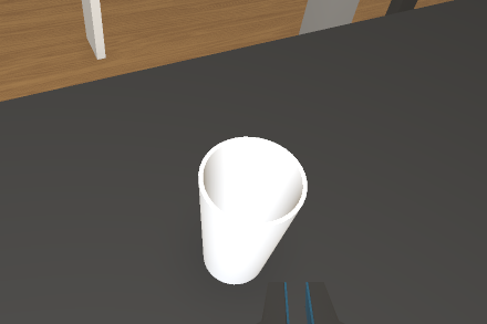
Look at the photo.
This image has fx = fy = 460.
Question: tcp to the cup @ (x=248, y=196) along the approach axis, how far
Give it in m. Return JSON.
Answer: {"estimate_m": 0.224}

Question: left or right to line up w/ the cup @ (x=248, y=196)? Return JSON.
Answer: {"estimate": "left"}

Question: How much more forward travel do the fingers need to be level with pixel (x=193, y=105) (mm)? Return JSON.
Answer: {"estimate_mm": 369}

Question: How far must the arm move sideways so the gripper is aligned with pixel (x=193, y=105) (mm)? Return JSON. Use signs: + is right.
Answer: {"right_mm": -88}

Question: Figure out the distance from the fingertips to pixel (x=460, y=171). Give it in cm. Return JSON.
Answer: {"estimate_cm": 41.7}

